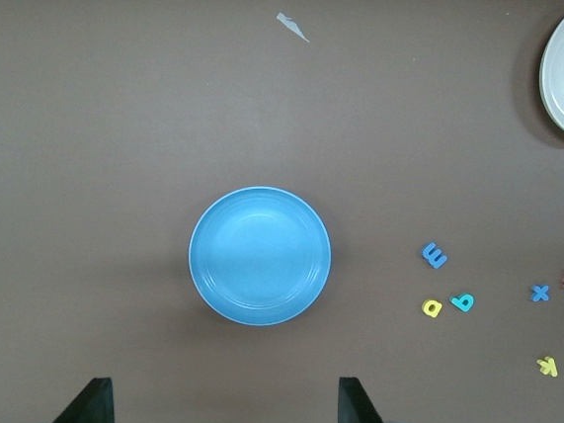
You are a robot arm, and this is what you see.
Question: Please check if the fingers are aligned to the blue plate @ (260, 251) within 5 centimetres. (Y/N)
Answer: Y.

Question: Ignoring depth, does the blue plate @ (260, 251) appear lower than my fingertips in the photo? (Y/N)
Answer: N.

